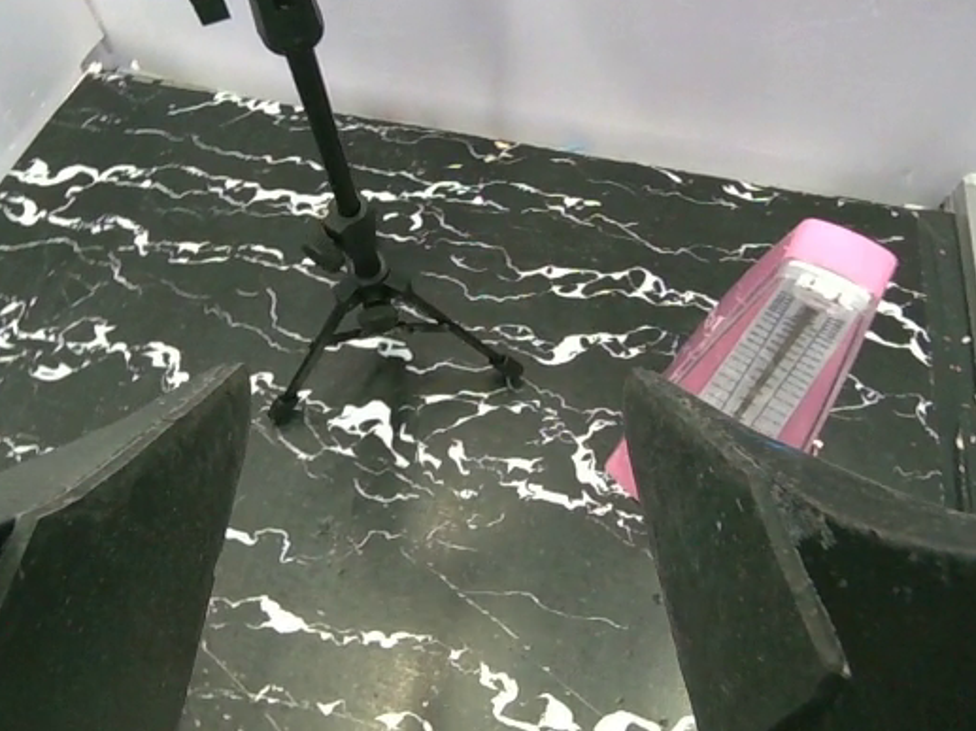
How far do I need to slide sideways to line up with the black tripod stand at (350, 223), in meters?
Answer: Left: 0.044 meters.
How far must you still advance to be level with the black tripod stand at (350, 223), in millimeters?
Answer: 172 millimeters.
